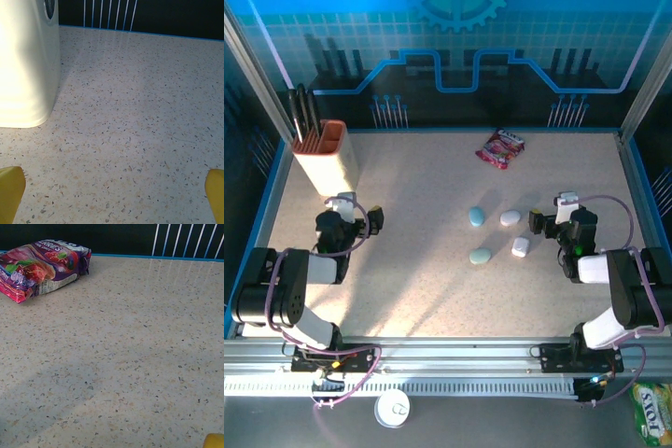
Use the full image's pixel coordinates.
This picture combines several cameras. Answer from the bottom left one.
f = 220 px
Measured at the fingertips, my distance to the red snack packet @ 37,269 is 244 mm.
